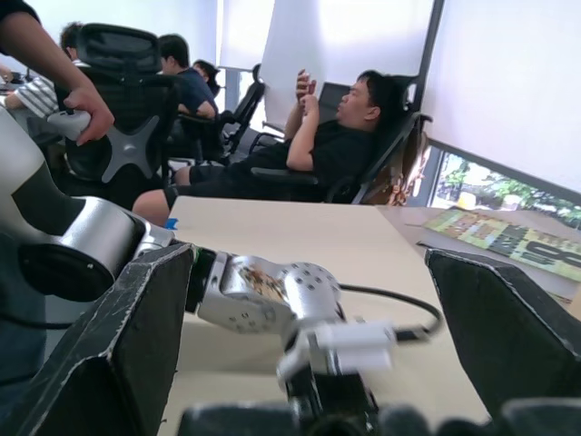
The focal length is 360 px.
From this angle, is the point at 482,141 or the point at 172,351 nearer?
the point at 172,351

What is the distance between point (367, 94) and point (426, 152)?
1.069 feet

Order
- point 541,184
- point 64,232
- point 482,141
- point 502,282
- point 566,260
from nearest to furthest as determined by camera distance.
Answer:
point 502,282 < point 64,232 < point 566,260 < point 541,184 < point 482,141

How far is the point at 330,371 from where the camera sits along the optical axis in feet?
0.749

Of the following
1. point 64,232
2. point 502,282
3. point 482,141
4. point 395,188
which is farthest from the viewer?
point 395,188

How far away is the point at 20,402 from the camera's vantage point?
0.170 feet

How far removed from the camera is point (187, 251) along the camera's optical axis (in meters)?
0.102

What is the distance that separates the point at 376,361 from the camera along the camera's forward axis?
9.07 inches

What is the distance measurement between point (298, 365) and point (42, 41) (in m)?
0.808

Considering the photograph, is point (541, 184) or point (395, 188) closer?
point (541, 184)

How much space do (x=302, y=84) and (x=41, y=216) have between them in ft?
3.914

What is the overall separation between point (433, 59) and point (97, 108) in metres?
1.131

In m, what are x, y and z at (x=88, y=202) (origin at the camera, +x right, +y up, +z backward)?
(-0.165, 0.013, -0.288)

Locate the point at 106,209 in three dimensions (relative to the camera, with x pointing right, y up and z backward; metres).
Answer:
(-0.151, 0.007, -0.289)

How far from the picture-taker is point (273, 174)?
1.185m

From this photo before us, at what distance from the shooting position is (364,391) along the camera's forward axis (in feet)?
0.755

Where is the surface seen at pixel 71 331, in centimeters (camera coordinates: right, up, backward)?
(-3.8, -2.0, -6.1)

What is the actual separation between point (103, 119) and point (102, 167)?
675 millimetres

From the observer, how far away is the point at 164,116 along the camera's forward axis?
4.529 feet

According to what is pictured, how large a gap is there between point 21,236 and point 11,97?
1573mm

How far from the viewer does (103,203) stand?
0.959 feet

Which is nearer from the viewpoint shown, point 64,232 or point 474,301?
point 474,301

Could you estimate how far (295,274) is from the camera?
304mm
